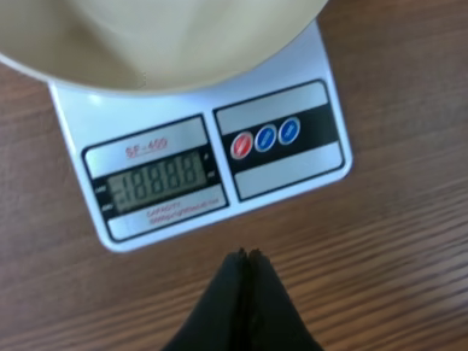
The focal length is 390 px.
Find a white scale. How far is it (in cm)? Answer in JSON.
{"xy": [187, 158], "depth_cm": 21.8}
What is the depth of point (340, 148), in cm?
23.3
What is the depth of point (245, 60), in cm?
15.1
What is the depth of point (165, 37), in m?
0.200
